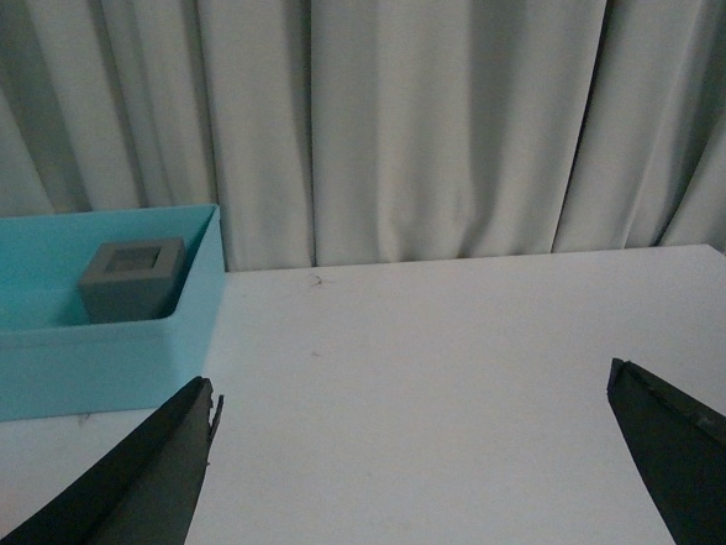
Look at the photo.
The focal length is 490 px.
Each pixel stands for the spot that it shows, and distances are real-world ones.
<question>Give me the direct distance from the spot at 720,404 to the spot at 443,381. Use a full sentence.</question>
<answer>From the spot at 720,404 to the spot at 443,381 it is 0.249 m.</answer>
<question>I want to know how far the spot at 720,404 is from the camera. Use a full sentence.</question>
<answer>The distance between the lens and the spot at 720,404 is 0.451 m.</answer>
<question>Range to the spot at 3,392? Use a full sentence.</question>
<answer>In this image, the depth of the spot at 3,392 is roughly 0.415 m.</answer>
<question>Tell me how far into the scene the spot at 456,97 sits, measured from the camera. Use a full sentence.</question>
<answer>Relative to the camera, the spot at 456,97 sits at a depth of 0.553 m.</answer>
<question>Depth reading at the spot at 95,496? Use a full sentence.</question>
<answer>The z-distance from the camera to the spot at 95,496 is 0.067 m.</answer>
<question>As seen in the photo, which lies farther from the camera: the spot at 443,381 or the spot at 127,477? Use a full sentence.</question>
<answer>Comparing how far the spot at 443,381 and the spot at 127,477 are from the camera, the farther is the spot at 443,381.</answer>
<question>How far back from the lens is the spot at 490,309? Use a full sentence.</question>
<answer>The spot at 490,309 has a depth from the camera of 0.580 m.</answer>
